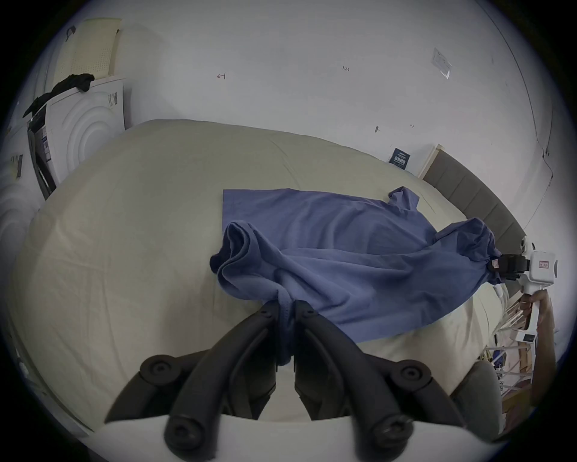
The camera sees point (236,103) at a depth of 731 mm.
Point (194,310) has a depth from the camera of 161 mm.
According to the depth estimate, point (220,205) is 289 mm from the camera.
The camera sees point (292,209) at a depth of 311 mm.
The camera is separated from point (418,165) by 1073 mm.
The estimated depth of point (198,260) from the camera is 206 mm.
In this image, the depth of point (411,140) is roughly 927 mm.
